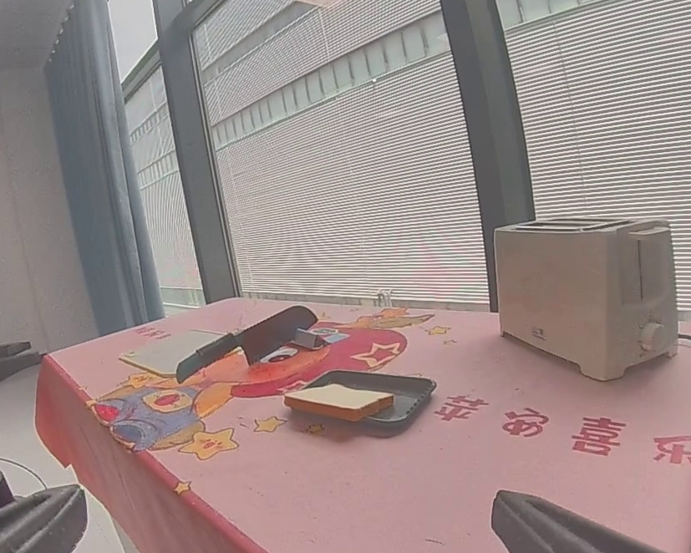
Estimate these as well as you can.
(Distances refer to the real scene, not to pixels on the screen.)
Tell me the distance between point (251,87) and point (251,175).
approx. 0.37 meters

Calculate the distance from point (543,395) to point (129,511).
approx. 0.56 meters

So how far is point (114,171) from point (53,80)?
approx. 1.72 meters

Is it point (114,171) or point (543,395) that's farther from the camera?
point (114,171)

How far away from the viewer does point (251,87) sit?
approx. 1.67 meters

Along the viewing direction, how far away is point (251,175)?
approx. 1.82 meters

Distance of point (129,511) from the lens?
approx. 0.52 meters

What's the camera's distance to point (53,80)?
approx. 3.04 meters

